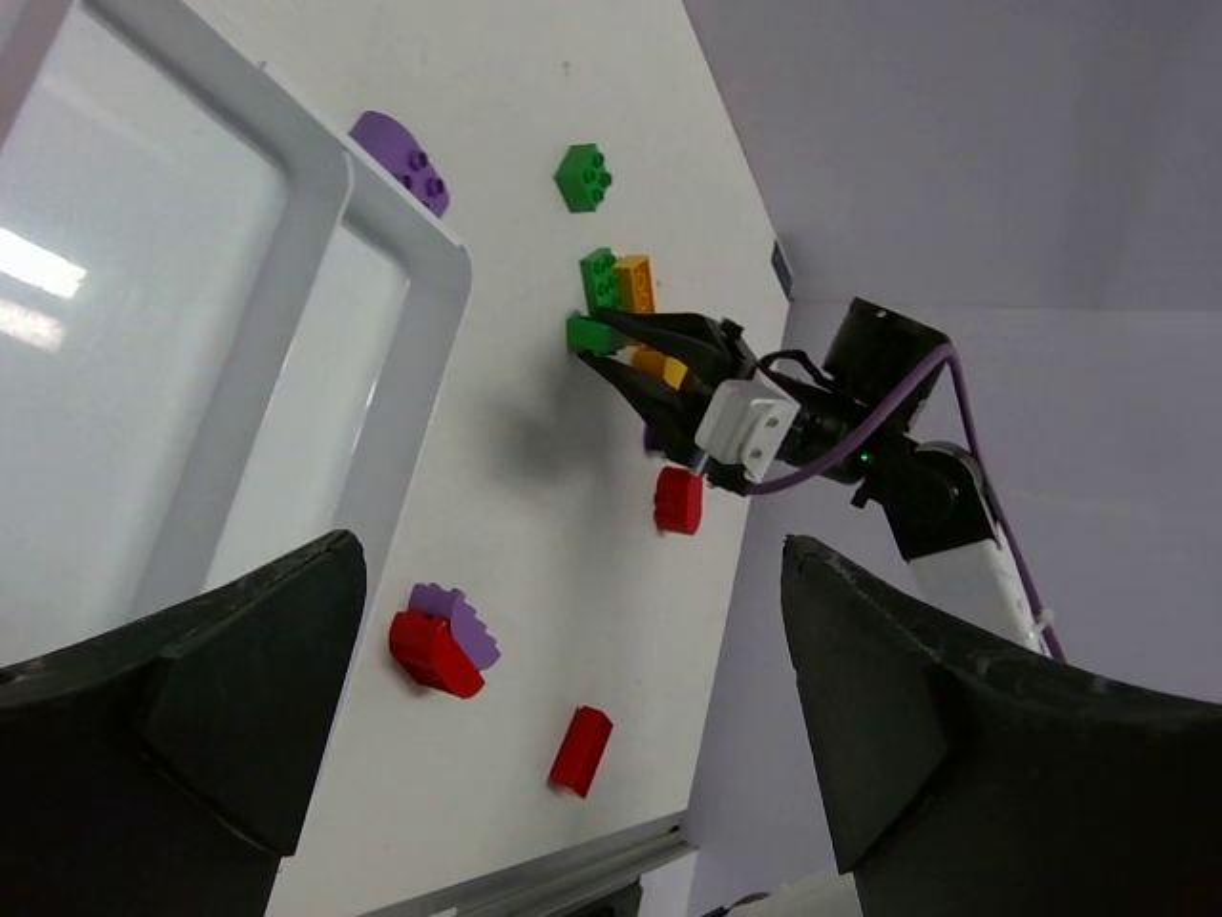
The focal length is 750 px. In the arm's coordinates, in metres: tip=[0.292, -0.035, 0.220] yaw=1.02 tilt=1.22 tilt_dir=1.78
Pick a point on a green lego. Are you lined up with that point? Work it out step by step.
Green lego: at (583, 180)
Going straight down, the gripper lands at: (27, 464)
Gap right in the picture ≈ 0.330 m
Gap up in the picture ≈ 0.138 m
Picture right, in the arm's axes = (cos(yaw), sin(yaw)) = (cos(1.02), sin(1.02)) = (0.523, 0.852)
Picture up, in the arm's axes = (-sin(yaw), cos(yaw)) = (-0.852, 0.523)
Move = gap right × picture right + gap up × picture up = 0.330 × (0.523, 0.852) + 0.138 × (-0.852, 0.523) = (0.055, 0.353) m
Target = tip + move = (0.292, -0.035) + (0.055, 0.353) = (0.347, 0.318) m
Length of the move = √(0.055² + 0.353²) = 0.357 m
Lined up (within 0.02 m)? 0.357 ≥ 0.02, so no
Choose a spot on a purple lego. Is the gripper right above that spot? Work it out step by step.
Purple lego: at (388, 142)
Going straight down, the gripper lands at: (27, 464)
Gap right in the picture ≈ 0.156 m
Gap up in the picture ≈ 0.129 m
Picture right, in the arm's axes = (cos(yaw), sin(yaw)) = (cos(1.02), sin(1.02)) = (0.523, 0.852)
Picture up, in the arm's axes = (-sin(yaw), cos(yaw)) = (-0.852, 0.523)
Move = gap right × picture right + gap up × picture up = 0.156 × (0.523, 0.852) + 0.129 × (-0.852, 0.523) = (-0.028, 0.200) m
Target = tip + move = (0.292, -0.035) + (-0.028, 0.200) = (0.264, 0.165) m
Length of the move = √((-0.028)² + 0.200²) = 0.202 m
Lined up (within 0.02 m)? 0.202 ≥ 0.02, so no
